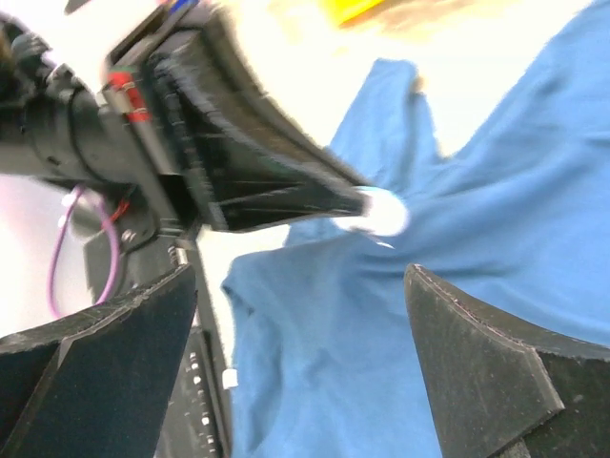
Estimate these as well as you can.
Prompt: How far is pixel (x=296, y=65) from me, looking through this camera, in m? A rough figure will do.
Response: Pixel (x=296, y=65) sits 0.46 m from the camera.

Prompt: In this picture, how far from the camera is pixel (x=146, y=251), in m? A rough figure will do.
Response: Pixel (x=146, y=251) is at a depth of 0.44 m.

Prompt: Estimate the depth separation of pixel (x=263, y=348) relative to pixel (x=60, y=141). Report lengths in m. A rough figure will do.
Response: From the camera, pixel (x=263, y=348) is more distant than pixel (x=60, y=141) by 0.16 m.

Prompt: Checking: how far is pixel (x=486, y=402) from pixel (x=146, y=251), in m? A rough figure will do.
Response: The segment joining pixel (x=486, y=402) and pixel (x=146, y=251) has a length of 0.43 m.

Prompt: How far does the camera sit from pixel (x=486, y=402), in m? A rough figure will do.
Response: Pixel (x=486, y=402) sits 0.08 m from the camera.

